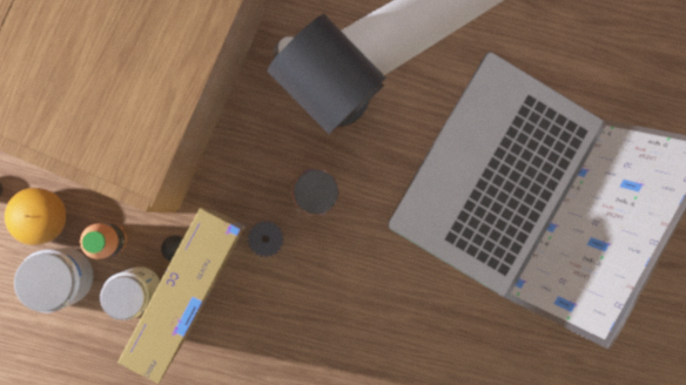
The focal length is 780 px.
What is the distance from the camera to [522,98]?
121.8 centimetres

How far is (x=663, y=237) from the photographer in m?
1.06

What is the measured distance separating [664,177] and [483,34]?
1.132 ft

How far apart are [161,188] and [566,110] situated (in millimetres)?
666

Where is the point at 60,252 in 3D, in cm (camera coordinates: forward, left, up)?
(105.4, 38.8, -8.3)

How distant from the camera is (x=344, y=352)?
1.19 m

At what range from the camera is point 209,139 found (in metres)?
1.17

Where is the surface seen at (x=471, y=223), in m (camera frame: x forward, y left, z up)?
(1.202, -0.197, -0.048)

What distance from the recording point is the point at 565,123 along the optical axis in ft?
4.02

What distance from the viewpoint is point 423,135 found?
1212mm

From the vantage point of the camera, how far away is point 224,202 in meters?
1.18

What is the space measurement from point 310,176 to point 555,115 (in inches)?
16.51

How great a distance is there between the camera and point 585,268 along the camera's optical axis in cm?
112.6

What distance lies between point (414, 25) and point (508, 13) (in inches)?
23.97

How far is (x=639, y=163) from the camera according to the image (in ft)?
3.76

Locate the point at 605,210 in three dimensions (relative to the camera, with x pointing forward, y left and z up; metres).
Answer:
(1.148, -0.382, -0.026)
